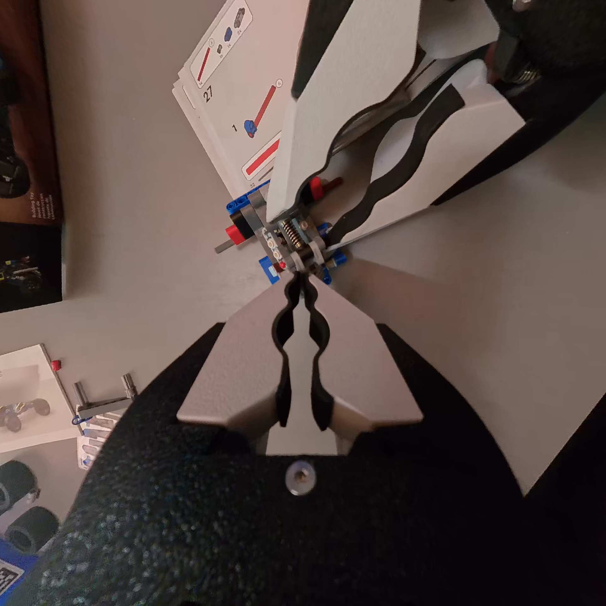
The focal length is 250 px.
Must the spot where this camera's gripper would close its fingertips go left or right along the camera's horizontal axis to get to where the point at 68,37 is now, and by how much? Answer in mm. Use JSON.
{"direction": "left", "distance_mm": 178}

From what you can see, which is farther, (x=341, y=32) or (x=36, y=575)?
(x=341, y=32)

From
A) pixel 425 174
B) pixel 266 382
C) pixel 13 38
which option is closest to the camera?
pixel 266 382

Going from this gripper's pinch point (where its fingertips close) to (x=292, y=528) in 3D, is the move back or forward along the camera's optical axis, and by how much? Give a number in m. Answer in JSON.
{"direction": "back", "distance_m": 0.109}

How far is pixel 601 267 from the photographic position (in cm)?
16.8

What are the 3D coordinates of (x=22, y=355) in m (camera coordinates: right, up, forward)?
(-0.285, -0.054, 0.258)

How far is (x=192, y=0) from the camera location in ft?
0.574

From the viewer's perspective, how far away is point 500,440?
201 mm

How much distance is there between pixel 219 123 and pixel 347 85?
0.439 feet

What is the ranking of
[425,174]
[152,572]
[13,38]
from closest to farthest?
[152,572] < [425,174] < [13,38]

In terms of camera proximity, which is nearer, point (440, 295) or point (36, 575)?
point (36, 575)

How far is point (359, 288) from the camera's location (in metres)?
0.196

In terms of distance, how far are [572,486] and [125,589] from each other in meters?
0.296

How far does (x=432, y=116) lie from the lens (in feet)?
0.319

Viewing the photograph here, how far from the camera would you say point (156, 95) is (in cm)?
19.1

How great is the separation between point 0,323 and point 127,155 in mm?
223

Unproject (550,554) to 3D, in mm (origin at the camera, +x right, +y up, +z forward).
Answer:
(190, -193, 195)

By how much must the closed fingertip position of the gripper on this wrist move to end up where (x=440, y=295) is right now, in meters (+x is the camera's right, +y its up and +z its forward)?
(0.101, -0.009, 0.035)

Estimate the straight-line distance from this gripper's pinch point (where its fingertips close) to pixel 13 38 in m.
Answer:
0.265

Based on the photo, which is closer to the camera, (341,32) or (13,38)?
(341,32)

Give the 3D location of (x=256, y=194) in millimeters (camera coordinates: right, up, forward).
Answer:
(-28, 66, 155)

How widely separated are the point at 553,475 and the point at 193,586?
285mm

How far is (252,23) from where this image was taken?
155 mm

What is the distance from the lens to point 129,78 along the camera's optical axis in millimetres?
192

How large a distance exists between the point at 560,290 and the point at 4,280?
40.1 cm

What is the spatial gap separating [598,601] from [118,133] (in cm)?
49.2

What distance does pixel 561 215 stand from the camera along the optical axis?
16.6 cm
